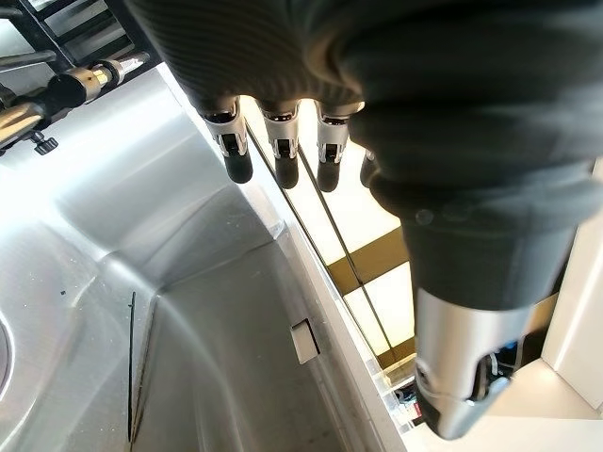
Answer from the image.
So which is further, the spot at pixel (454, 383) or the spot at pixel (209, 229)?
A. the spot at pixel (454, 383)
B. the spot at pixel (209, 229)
B

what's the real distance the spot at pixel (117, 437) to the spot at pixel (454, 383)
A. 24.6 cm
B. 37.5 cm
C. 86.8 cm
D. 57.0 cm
B

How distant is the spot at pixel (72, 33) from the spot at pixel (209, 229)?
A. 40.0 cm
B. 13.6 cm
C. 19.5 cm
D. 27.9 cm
D

